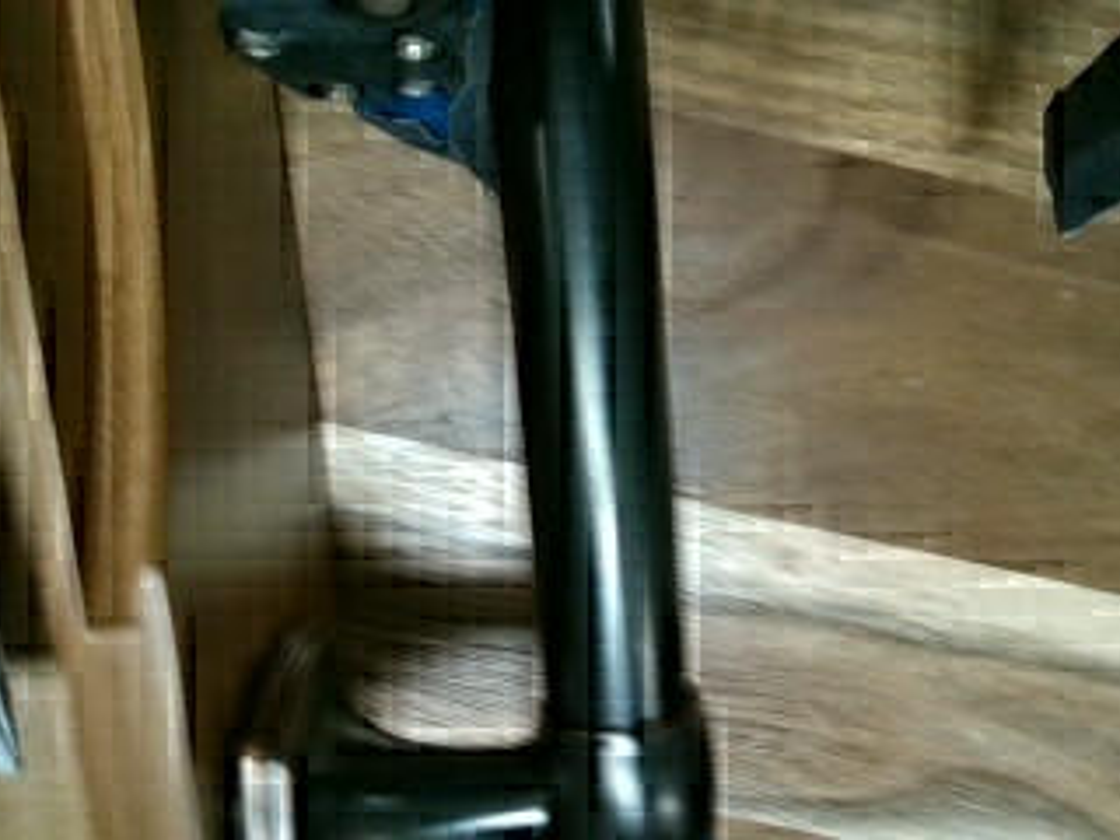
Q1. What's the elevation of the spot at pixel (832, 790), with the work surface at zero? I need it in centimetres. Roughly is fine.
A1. 0 cm

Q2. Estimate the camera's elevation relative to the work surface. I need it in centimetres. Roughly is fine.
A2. 21 cm

